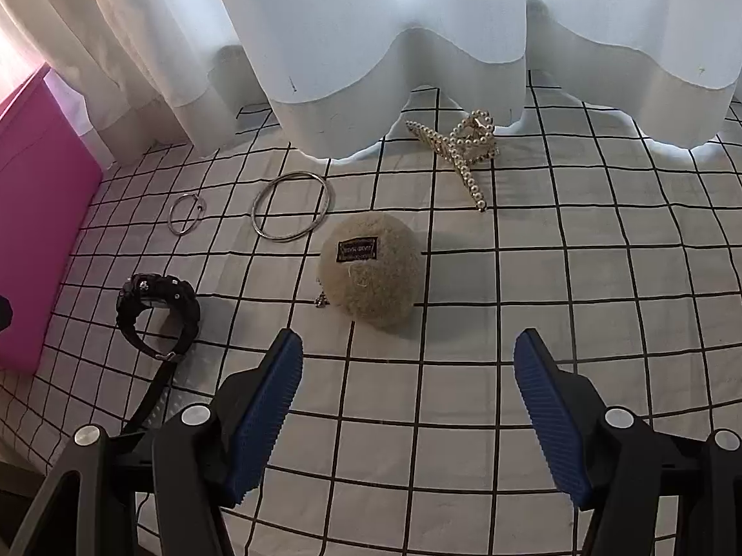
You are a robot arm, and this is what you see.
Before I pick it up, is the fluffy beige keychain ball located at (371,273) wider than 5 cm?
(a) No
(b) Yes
b
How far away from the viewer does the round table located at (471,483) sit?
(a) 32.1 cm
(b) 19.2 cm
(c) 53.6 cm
b
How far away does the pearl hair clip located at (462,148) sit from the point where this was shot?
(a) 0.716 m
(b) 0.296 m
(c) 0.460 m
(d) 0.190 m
b
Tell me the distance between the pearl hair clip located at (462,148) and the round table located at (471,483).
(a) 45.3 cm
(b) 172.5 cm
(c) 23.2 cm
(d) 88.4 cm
c
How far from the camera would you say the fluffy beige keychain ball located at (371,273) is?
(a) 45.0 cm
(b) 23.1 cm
b
